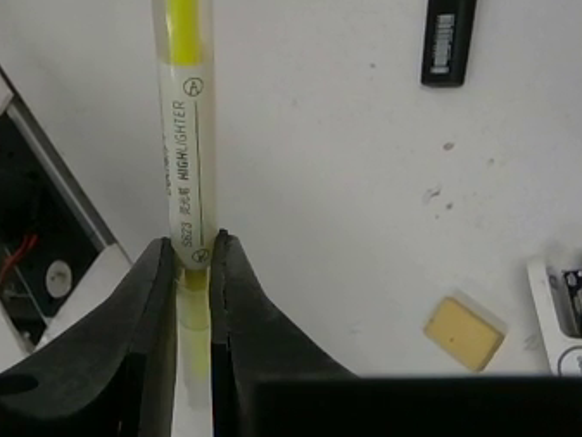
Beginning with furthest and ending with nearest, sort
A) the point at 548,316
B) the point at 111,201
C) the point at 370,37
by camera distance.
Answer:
the point at 111,201 > the point at 370,37 > the point at 548,316

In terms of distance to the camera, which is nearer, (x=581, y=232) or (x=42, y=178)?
(x=581, y=232)

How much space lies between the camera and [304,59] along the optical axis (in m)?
0.435

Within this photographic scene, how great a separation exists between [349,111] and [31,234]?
0.965ft

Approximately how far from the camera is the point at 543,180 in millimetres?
349

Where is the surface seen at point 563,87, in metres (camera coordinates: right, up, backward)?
(0.135, 0.066, -0.349)

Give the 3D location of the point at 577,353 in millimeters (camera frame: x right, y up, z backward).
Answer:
(121, -57, -308)

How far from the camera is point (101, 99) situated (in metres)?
0.537

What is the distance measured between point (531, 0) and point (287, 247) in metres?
0.194

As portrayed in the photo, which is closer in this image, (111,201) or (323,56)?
(323,56)

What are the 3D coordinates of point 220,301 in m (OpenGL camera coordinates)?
(-0.011, -0.013, -0.105)

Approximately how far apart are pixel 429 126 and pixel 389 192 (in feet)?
0.139

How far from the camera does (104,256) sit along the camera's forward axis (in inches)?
19.92

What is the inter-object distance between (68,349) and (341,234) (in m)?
0.325

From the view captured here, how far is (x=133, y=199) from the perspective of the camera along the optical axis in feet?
1.645

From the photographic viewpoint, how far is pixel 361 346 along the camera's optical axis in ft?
1.277

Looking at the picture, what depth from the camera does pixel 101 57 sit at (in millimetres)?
544

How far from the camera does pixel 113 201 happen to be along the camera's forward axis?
1.682ft

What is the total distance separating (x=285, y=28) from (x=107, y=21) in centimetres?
18.4

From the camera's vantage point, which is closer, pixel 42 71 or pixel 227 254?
pixel 227 254

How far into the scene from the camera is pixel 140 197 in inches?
19.55

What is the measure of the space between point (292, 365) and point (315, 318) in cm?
32.8

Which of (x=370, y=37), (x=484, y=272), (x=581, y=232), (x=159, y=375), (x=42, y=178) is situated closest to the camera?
(x=159, y=375)
